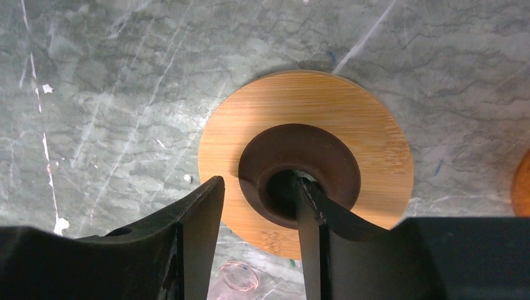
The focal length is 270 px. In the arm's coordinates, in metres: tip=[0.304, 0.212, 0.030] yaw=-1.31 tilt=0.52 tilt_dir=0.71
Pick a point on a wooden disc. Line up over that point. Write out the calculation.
Wooden disc: at (302, 97)
Where the gripper would land: (259, 182)
Offset right in the image: about 0.021 m
Offset up in the image: about 0.047 m
Image right, in the arm's axes = (cos(yaw), sin(yaw)) = (cos(-1.31), sin(-1.31)) = (0.258, -0.966)
Image up, in the arm's axes = (-sin(yaw), cos(yaw)) = (0.966, 0.258)
Move = offset right * image right + offset up * image up = 0.021 * (0.258, -0.966) + 0.047 * (0.966, 0.258) = (0.051, -0.008) m
New position = tip + move = (0.304, 0.212) + (0.051, -0.008) = (0.355, 0.204) m
Distance to move = sqrt(0.051^2 + (-0.008)^2) = 0.052 m
Lined up already (within 0.02 m)? 0.052 >= 0.02, so no
